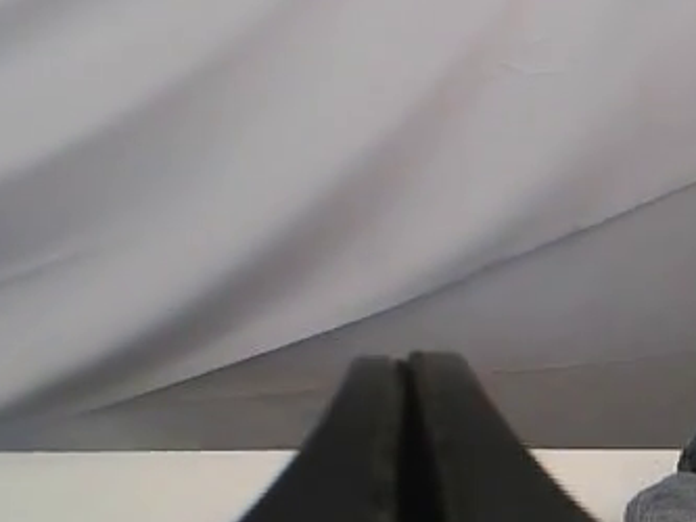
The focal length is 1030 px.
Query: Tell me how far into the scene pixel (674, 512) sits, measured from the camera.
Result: 0.650 m
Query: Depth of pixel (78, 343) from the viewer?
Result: 1.258 m
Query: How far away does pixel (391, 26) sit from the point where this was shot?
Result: 1.118 m
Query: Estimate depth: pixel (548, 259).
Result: 1.221 m
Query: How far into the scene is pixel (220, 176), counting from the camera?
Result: 1.180 m
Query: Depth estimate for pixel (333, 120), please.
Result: 1.156 m
